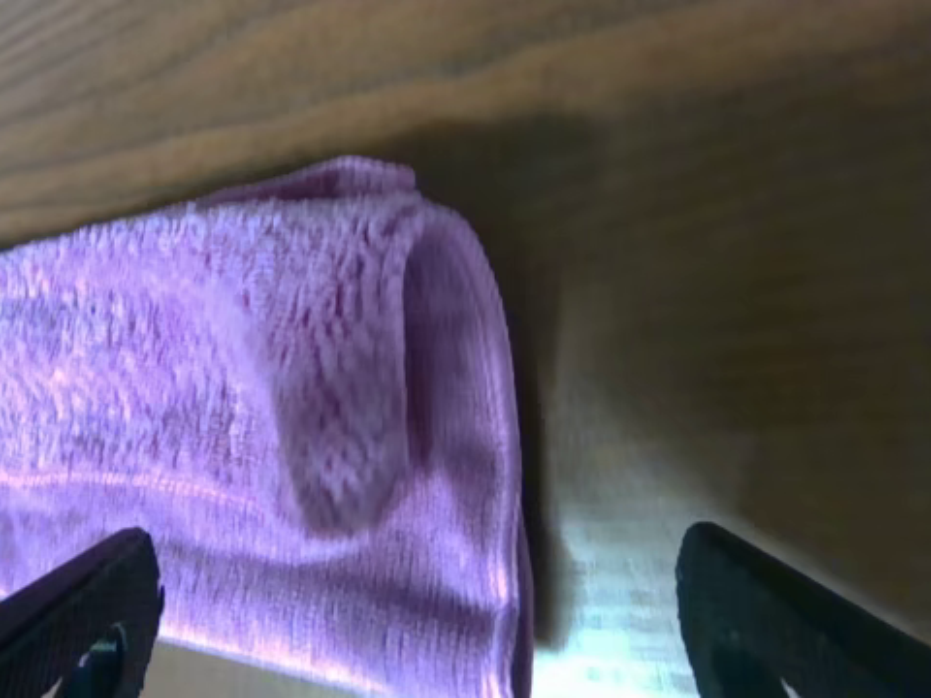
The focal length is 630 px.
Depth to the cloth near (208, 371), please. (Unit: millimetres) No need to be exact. 146 millimeters
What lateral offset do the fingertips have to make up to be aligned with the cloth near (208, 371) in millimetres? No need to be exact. left by 47 millimeters
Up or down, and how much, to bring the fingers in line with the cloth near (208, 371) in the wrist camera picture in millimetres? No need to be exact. up by 5 millimeters
